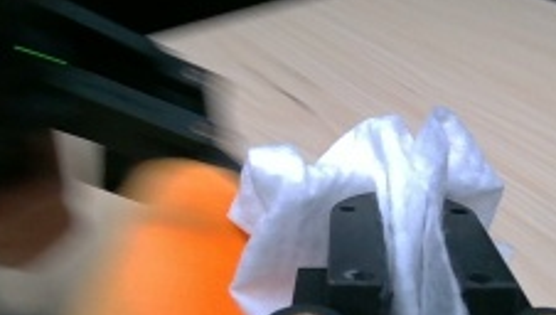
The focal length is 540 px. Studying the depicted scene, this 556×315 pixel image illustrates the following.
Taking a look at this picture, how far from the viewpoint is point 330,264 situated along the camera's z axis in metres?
0.077

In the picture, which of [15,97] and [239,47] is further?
[239,47]

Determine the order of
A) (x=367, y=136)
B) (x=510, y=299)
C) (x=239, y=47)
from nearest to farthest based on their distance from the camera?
(x=510, y=299), (x=367, y=136), (x=239, y=47)

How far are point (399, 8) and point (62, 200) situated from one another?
457mm

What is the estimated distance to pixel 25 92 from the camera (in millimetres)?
150

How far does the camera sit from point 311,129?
38.6 cm

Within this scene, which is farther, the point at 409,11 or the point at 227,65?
the point at 409,11

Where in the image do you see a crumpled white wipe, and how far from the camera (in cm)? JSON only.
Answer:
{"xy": [308, 205], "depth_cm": 9.9}

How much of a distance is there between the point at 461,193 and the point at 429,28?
0.439 meters

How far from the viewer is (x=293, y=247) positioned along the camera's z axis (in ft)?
0.338

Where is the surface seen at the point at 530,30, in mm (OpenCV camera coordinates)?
(241, -122, 495)

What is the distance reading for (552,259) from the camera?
0.857 feet

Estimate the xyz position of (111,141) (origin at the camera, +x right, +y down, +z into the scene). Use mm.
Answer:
(-46, -4, 157)

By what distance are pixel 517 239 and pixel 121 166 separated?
0.211m

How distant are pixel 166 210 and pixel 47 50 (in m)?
0.066

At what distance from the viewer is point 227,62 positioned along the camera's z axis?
19.23 inches

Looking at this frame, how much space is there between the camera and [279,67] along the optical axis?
471 mm

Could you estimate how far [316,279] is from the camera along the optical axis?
8.5 centimetres
